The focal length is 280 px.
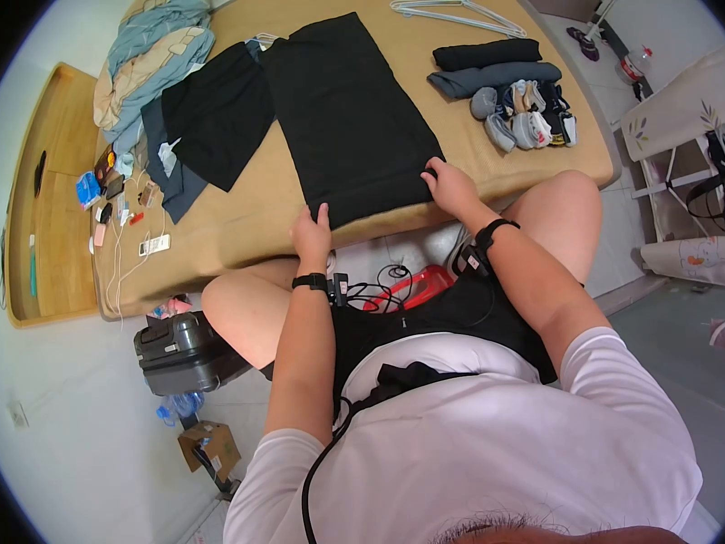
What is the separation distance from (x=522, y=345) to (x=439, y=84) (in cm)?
58.7

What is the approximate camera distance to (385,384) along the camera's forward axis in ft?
1.25

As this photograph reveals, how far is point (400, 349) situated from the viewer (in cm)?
40.4

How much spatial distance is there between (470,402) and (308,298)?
12.63 inches

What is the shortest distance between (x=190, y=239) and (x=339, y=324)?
505 millimetres

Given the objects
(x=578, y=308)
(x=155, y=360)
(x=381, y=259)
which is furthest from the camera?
(x=381, y=259)

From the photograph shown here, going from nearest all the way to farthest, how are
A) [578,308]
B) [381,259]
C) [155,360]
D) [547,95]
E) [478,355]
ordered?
[578,308] < [478,355] < [547,95] < [155,360] < [381,259]

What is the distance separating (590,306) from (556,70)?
654 millimetres

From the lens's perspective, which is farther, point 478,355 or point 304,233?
point 304,233

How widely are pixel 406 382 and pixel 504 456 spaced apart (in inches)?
7.18

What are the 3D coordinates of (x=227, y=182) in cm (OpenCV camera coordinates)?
(-35.7, -23.4, 64.4)

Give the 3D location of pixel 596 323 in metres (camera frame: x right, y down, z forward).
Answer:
(0.302, 0.066, 0.262)

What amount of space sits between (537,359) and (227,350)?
696 mm

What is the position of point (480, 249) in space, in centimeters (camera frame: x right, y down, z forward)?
(20.4, -4.0, 45.3)

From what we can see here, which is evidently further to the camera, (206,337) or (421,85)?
(206,337)

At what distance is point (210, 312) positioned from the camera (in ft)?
1.74

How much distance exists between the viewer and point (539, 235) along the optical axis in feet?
1.30

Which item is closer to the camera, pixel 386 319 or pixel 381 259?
pixel 386 319

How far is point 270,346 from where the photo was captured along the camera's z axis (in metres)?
0.50

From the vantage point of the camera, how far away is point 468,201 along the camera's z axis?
45.4cm

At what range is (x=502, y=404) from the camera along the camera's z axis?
0.821ft

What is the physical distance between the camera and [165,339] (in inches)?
22.49

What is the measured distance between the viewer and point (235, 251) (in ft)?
2.16
